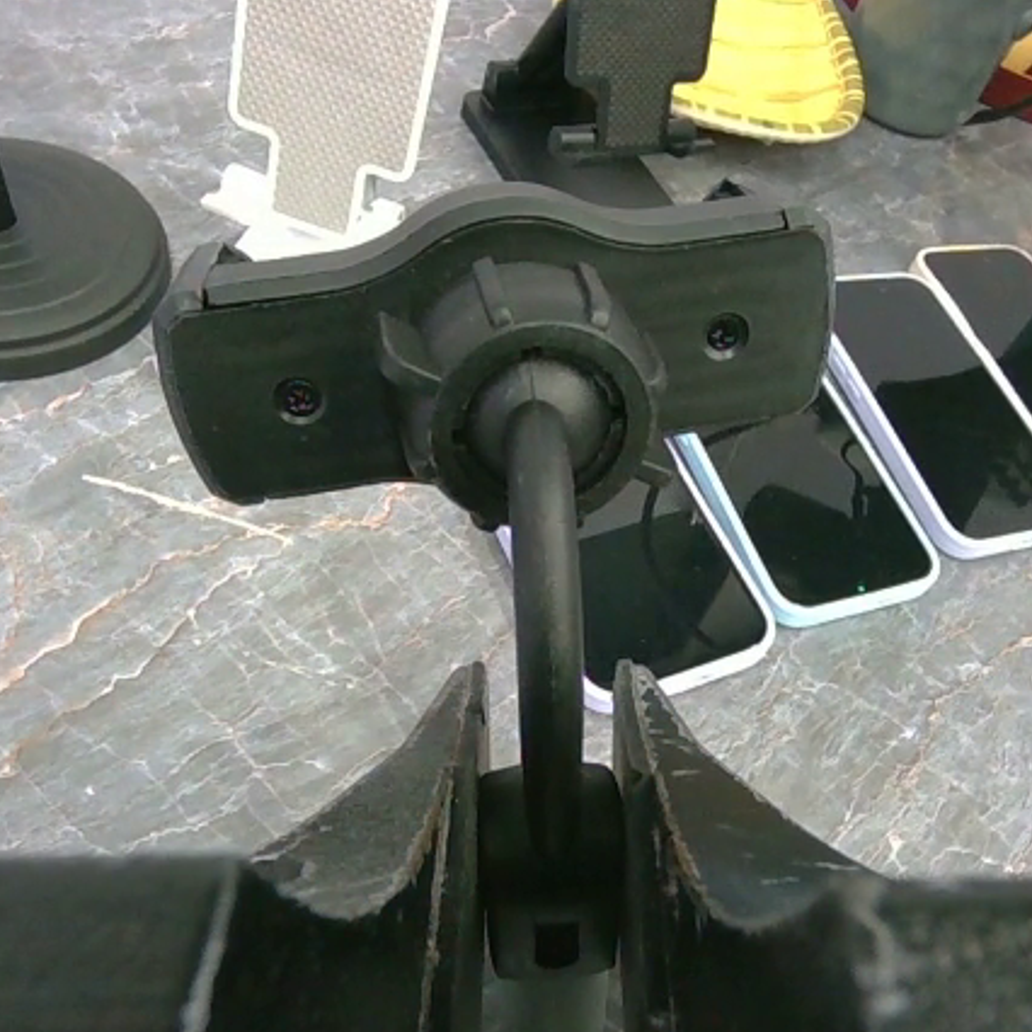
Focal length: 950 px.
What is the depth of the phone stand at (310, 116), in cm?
32.2
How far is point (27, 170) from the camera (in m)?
0.35
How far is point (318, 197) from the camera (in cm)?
33.1
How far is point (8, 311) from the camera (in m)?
0.31
